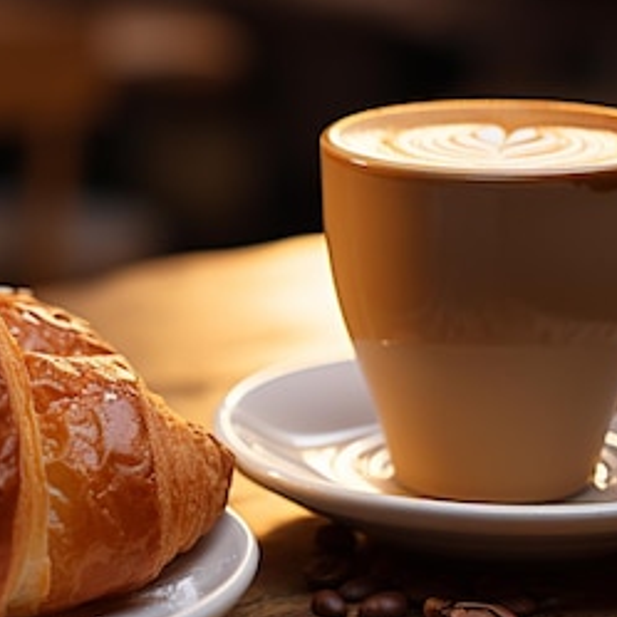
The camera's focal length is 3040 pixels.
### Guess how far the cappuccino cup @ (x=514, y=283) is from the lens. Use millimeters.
The cappuccino cup @ (x=514, y=283) sits about 657 mm away.

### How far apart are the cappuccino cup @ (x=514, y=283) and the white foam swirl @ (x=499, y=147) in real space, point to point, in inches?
I get 1.6 in.

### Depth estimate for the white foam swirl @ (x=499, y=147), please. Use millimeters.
About 682 mm from the camera.

